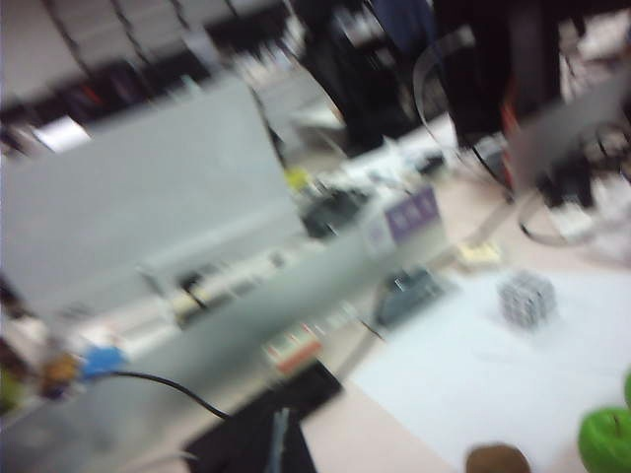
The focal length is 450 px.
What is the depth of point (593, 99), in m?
1.027
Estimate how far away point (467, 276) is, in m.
0.863
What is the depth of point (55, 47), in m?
4.408
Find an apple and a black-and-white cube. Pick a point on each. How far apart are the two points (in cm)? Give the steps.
Apple: pixel (606, 441), depth ≈ 46.4 cm
Black-and-white cube: pixel (527, 299), depth ≈ 67.9 cm
Difference in the image plane ≈ 12.0 cm
Depth difference = 67.9 - 46.4 = 21.5 cm
Total distance = sqrt(difference in the image plane^2 + depth difference^2) = sqrt(12.0^2 + 21.5^2) = 24.6 cm
